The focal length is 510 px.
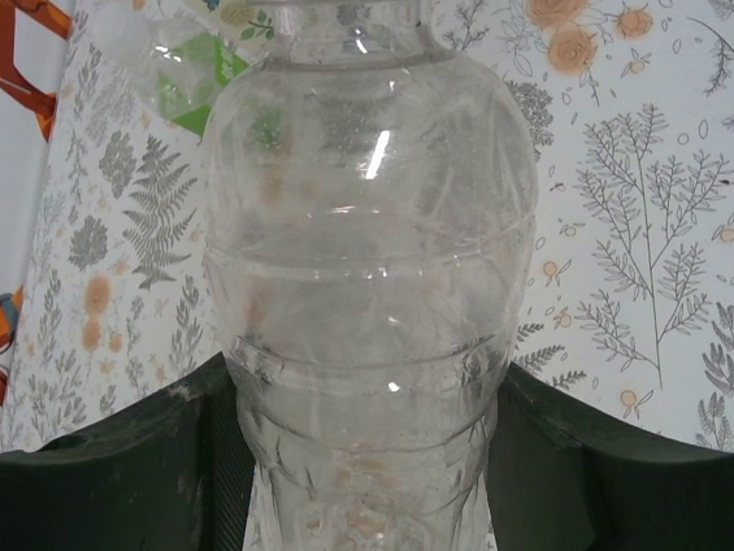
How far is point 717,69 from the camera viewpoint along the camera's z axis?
0.30m

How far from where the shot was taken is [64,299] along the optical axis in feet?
1.77

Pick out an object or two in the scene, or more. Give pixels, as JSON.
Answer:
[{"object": "clear bottle", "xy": [368, 270]}]

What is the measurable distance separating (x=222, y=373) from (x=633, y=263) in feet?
0.90

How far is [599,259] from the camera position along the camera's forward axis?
31.3 cm

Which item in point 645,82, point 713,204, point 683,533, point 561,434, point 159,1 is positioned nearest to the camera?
point 683,533

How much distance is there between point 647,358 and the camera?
0.29 metres

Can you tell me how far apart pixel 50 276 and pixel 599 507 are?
2.039ft

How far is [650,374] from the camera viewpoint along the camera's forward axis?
292mm

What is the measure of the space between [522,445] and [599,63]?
12.34 inches

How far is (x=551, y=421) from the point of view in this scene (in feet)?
0.28

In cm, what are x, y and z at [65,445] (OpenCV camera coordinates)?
(-4.3, 2.4, 7.2)

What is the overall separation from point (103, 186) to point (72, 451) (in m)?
0.54

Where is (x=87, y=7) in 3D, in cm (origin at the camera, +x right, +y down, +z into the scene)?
(-33.1, -31.8, 60.0)

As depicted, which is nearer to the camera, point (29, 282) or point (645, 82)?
point (645, 82)

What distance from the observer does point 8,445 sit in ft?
1.79

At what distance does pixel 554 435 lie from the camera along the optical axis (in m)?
0.08

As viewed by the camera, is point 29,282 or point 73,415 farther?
point 29,282
